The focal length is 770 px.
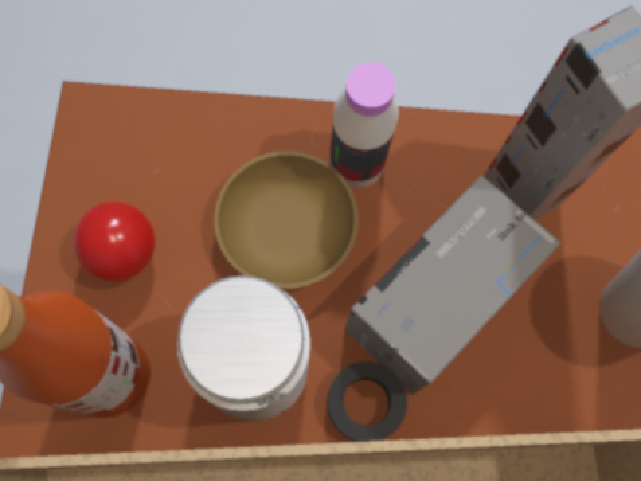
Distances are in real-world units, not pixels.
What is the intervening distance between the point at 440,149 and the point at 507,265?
0.14 metres

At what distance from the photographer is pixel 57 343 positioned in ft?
1.21

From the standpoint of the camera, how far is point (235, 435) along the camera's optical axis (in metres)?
0.53

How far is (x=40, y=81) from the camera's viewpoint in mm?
1594

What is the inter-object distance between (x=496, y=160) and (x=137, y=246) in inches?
10.12

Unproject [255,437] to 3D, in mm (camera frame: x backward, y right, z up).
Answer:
(-526, -45, -136)

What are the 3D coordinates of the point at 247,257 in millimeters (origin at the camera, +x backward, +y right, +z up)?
(-553, -53, -12)

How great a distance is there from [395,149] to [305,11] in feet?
3.77

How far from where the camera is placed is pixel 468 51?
1.64m

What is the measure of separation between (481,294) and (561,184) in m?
0.09

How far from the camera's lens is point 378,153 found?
0.52m

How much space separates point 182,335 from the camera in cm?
41.4

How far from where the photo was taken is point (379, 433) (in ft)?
1.68

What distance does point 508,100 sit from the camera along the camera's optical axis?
63.21 inches
